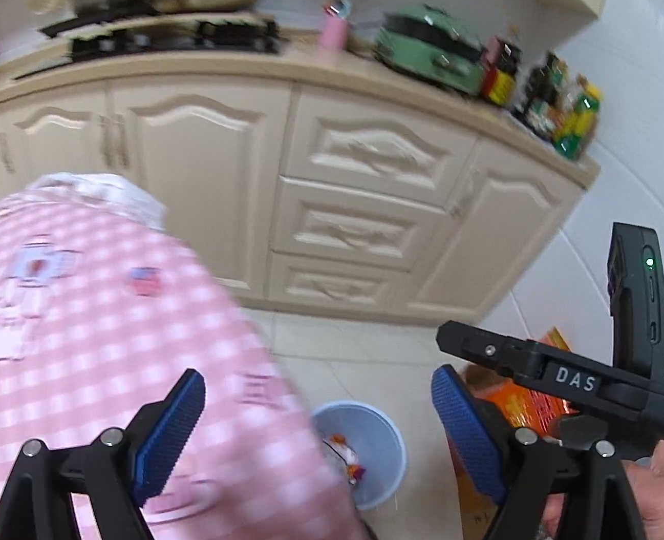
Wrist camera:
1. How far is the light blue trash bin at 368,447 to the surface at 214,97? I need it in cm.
87.3 centimetres
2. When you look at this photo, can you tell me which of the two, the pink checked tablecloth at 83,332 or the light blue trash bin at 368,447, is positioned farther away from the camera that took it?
the light blue trash bin
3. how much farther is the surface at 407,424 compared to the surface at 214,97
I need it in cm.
38.0 centimetres
